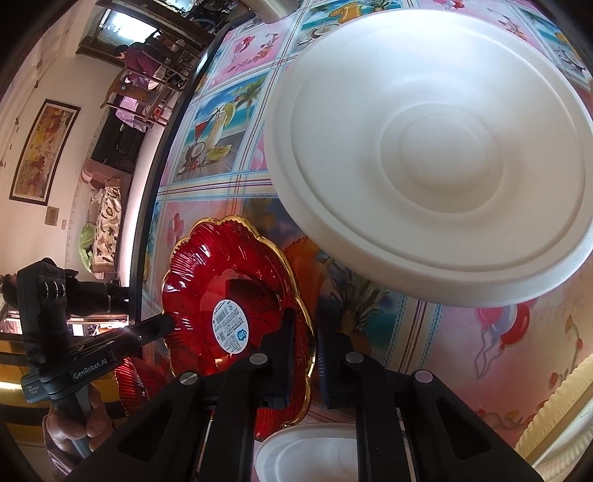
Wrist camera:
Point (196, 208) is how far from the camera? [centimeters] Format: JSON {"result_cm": 19.4}
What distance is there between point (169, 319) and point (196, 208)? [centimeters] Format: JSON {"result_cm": 10.4}
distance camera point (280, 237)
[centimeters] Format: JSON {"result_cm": 14.1}
